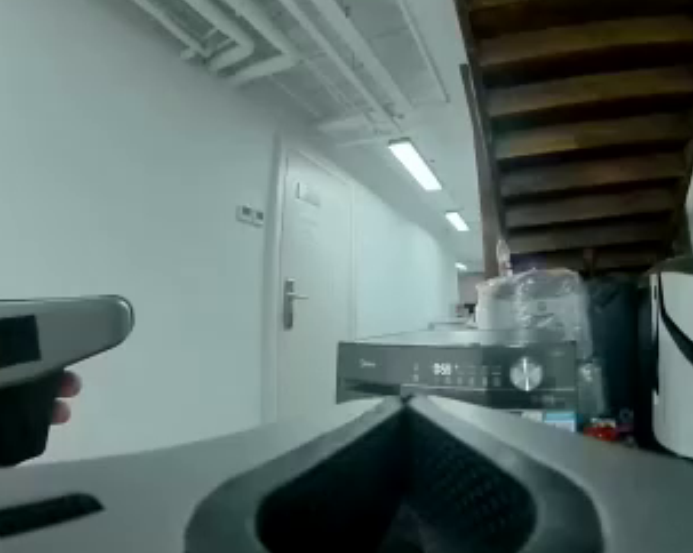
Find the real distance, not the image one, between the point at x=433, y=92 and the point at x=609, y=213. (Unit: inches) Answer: Roughly 59.5 inches
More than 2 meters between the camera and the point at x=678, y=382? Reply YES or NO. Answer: NO
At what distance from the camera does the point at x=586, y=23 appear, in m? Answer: Roughly 1.102 meters
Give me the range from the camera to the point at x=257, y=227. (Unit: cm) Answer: Roughly 207.8 centimeters
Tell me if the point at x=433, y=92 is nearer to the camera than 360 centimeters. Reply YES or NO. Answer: YES
